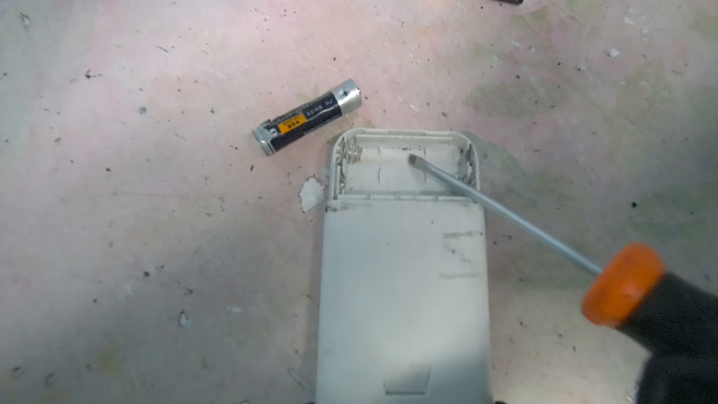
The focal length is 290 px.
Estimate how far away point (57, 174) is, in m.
0.104
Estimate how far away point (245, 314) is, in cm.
10.0
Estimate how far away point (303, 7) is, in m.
0.122
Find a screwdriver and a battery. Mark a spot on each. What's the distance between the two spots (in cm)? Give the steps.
Screwdriver: at (639, 301), depth ≈ 5.5 cm
Battery: at (278, 131), depth ≈ 10.5 cm
Difference in the image plane ≈ 10.1 cm
Depth difference = 10.5 − 5.5 = 5.0 cm
Distance = √(difference in the image plane² + depth difference²) = √(10.1² + 5.0²) = 11.3 cm
